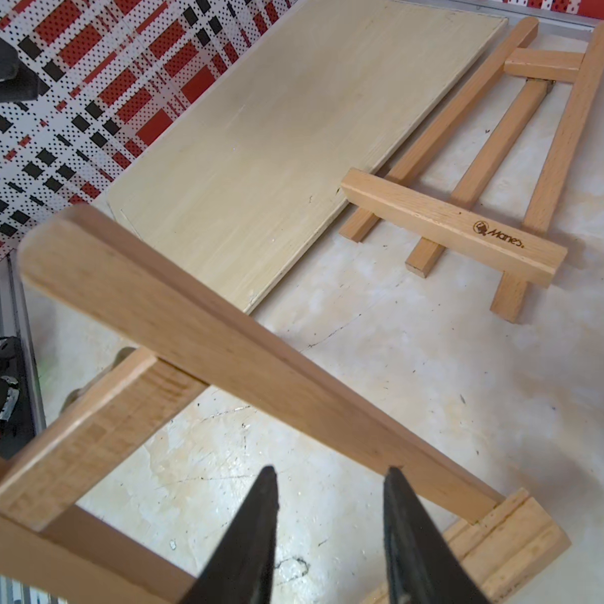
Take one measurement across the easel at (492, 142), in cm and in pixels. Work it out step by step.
Real size ≈ 23.2 cm
Opposite edges: (423, 276), (540, 50)
Apparent size = √((540 − 423)² + (276 − 50)²) = 254 px
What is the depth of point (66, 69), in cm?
53.2
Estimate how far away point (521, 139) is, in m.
0.326
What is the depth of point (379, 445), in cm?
13.3
